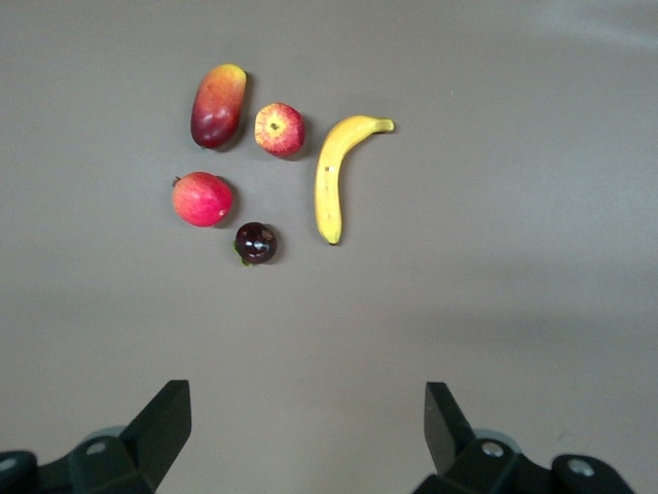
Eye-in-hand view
**position of the mango wrt camera, x right, y down, z forward, units millimetres?**
-155, -199, 539

**Compute the position of the banana relative to the camera in millimetres. Axis convention: x right, y down, z forward.**
5, -105, 549

**where is the fruits relative to the camera? answer as x, y, z in millimetres, using x right, y down, z forward.**
-106, -11, 557

**Find the apple in the camera frame (x right, y down, z forward) and report its coordinates in millimetres.**
-72, -159, 525

